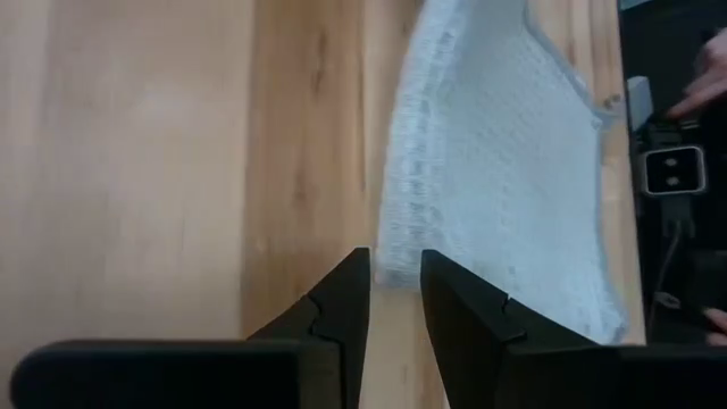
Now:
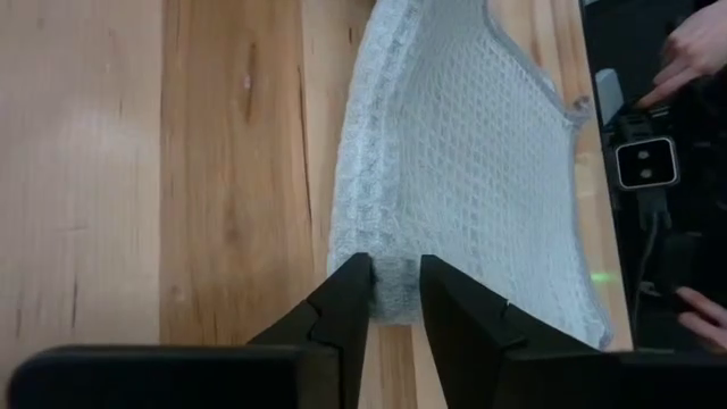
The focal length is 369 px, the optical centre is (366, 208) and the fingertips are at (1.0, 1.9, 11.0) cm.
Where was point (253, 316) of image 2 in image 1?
[314, 270]
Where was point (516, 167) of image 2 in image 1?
[546, 163]
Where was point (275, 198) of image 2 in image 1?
[336, 167]
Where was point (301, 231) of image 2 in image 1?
[356, 196]
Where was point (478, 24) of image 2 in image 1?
[518, 22]
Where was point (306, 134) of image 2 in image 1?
[363, 111]
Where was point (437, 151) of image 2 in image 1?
[475, 140]
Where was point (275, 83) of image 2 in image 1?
[339, 66]
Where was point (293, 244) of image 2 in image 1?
[349, 209]
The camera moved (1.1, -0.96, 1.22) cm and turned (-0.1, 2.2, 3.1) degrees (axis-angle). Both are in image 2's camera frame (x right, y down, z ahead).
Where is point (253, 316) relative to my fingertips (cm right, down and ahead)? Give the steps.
Match in image 1: (314, 270)
Lens distortion: small
Without the rotation = (314, 270) rotated by (0.1, -2.2, -3.1) degrees = (303, 273)
Disparity in x = 303 − 253 = 50 px
Pixels from centre = 303 − 366 = -63 px
Depth = (focal length × move right − pixels from centre × move ahead) ÷ disparity = (369 × 1.1 − (-63) × 1.22) ÷ 50 = (405.9 − (-76.86)) ÷ 50 = 482.76 ÷ 50 = 9.7 cm
Right of the camera = (x − centre x) × depth ÷ focal length = (253 − 366) × 9.7 ÷ 369 = -3.0 cm
Down from the camera = (y − centre y) × depth ÷ focal length = (316 − 208) × 9.7 ÷ 369 = 2.8 cm
From the fingertips = (right, down, depth) − fingertips = (-3.0, 2.8, 9.7) − (1.0, 1.9, 11.0) = (-4.0, 0.9, -1.3) cm
If I closed now, would that point be between the fingertips? maybe
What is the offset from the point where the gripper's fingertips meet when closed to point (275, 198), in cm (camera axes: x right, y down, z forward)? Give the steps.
Match in image 1: (336, 167)
Lens distortion: small
Without the rotation = (336, 167) rotated by (0.1, -2.2, -3.1) degrees = (319, 168)
Disparity in x = 319 − 275 = 44 px
Pixels from centre = 319 − 366 = -47 px
Depth = (focal length × move right − pixels from centre × move ahead) ÷ disparity = (369 × 1.1 − (-47) × 1.22) ÷ 44 = (405.9 − (-57.34)) ÷ 44 = 463.24 ÷ 44 = 10.5 cm
Right of the camera = (x − centre x) × depth ÷ focal length = (275 − 366) × 10.5 ÷ 369 = -2.6 cm
Down from the camera = (y − centre y) × depth ÷ focal length = (198 − 208) × 10.5 ÷ 369 = -0.3 cm
From the fingertips = (right, down, depth) − fingertips = (-2.6, -0.3, 10.5) − (1.0, 1.9, 11.0) = (-3.6, -2.2, -0.5) cm
If I closed now, would that point be between the fingertips? no
